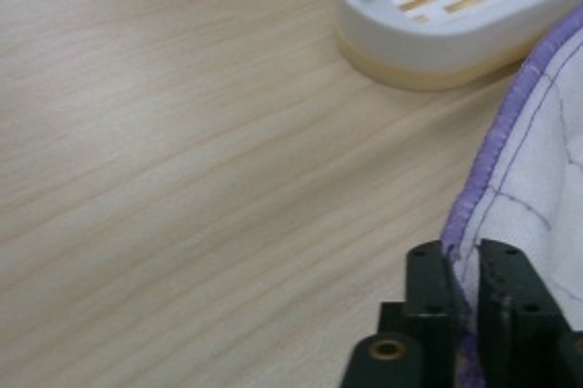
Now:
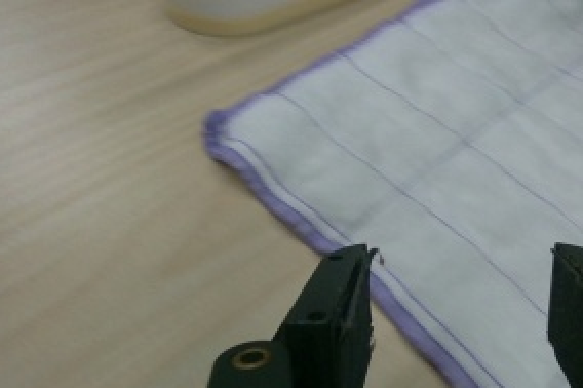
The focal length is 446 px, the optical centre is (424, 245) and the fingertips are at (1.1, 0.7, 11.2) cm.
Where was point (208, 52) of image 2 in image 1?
[401, 113]
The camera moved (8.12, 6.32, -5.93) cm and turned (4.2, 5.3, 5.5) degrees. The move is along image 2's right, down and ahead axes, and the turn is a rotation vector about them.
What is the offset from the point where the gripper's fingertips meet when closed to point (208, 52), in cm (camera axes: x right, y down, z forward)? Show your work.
Same point in image 1: (401, 113)
Lens distortion: small
Corrected for the turn = (401, 113) rotated by (-4.2, -5.3, -5.5) degrees = (349, 151)
Disparity in x = 349 − 208 = 141 px
Pixels from centre = 349 − 424 = -75 px
Depth = (focal length × move right − pixels from centre × move ahead) / disparity = (446 × 8.12 − (-75) × (-5.93)) / 141 = (3621.52 − 444.75) / 141 = 3176.77 / 141 = 22.5 cm
Right of the camera ≈ -11.1 cm
Down from the camera ≈ -9.9 cm
From the fingertips = (right, down, depth) − fingertips = (-11.1, -9.9, 22.5) − (1.1, 0.7, 11.2) = (-12.2, -10.6, 11.3) cm
Would closing now pinch that exact spot? no
